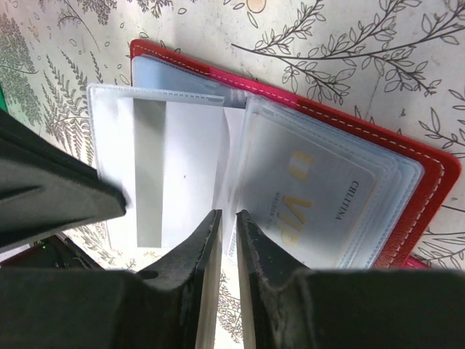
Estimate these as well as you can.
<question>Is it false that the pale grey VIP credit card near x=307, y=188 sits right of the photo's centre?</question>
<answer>no</answer>
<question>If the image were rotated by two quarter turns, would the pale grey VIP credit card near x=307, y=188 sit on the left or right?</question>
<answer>left</answer>
